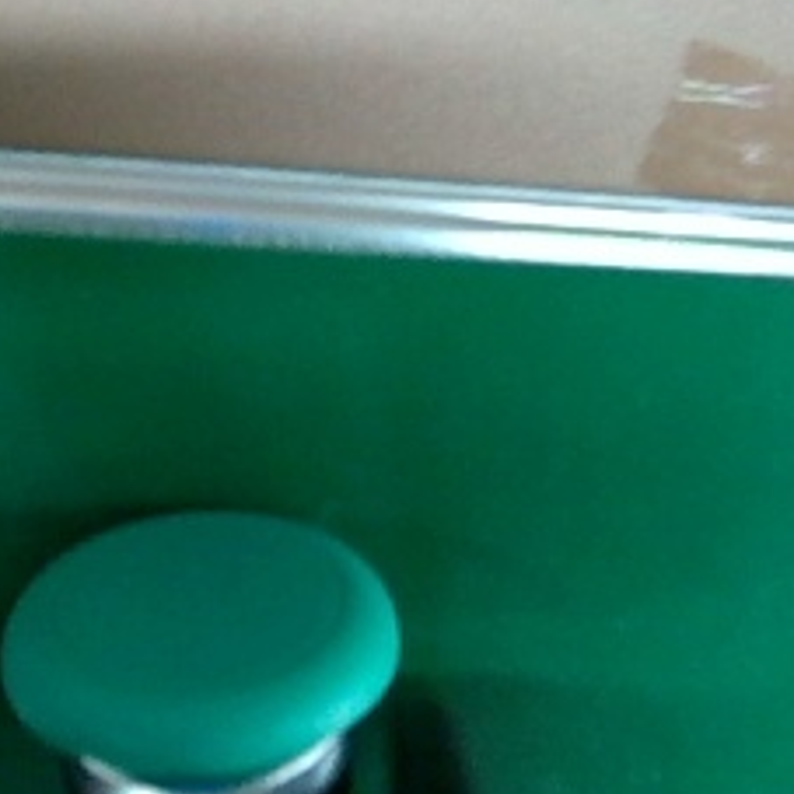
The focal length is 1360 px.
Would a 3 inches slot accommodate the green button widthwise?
Yes

